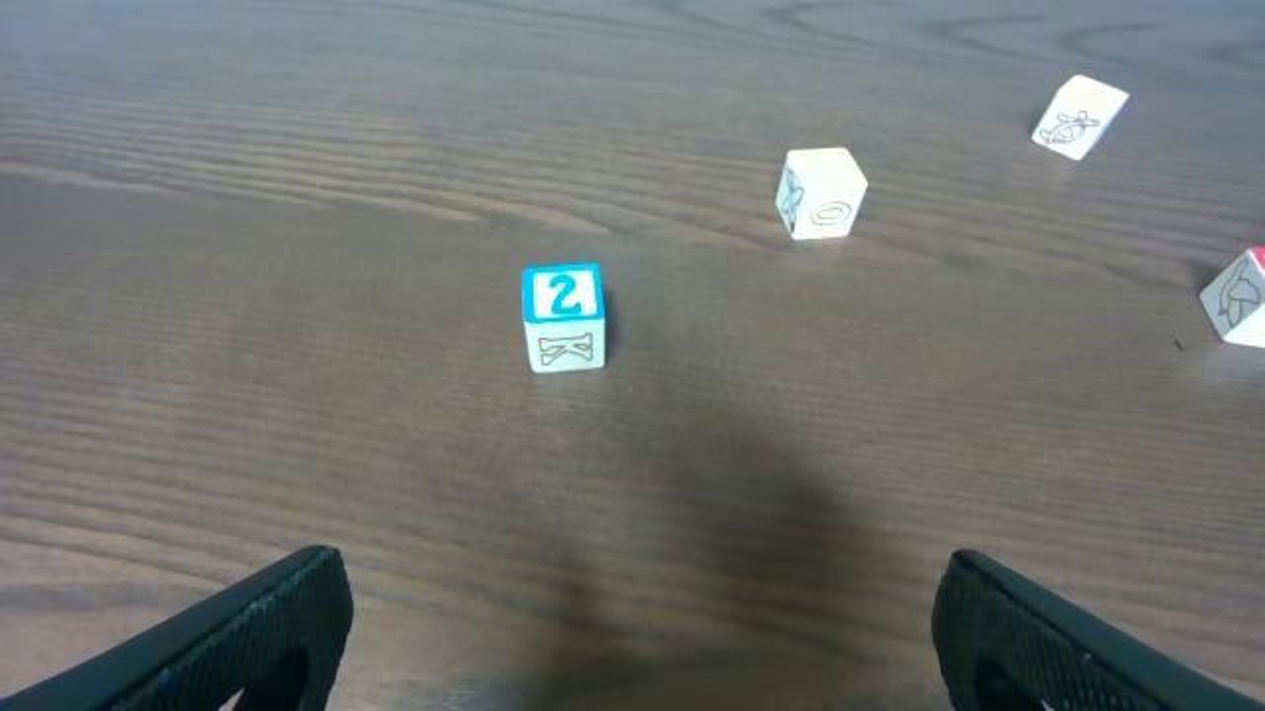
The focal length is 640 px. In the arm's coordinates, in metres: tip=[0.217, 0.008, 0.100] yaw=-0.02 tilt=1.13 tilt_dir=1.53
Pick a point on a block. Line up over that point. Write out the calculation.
Block: pixel (823, 186)
Going straight down, the gripper lands: below the picture
Offset right in the picture ~ 0.087 m
Offset up in the picture ~ 0.209 m
Picture right, in the arm's axes = (cos(yaw), sin(yaw)) = (cos(-0.02), sin(-0.02)) = (1.000, -0.020)
Picture up, in the arm's axes = (-sin(yaw), cos(yaw)) = (0.020, 1.000)
Move = offset right * picture right + offset up * picture up = 0.087 * (1.000, -0.020) + 0.209 * (0.020, 1.000) = (0.091, 0.207) m
Goal = tip + move = (0.217, 0.008) + (0.091, 0.207) = (0.308, 0.215) m
Distance to move = sqrt(0.091**2 + 0.207**2) = 0.226 m
Lined up to begin with (within 0.02 m)? 0.226 >= 0.02, so no
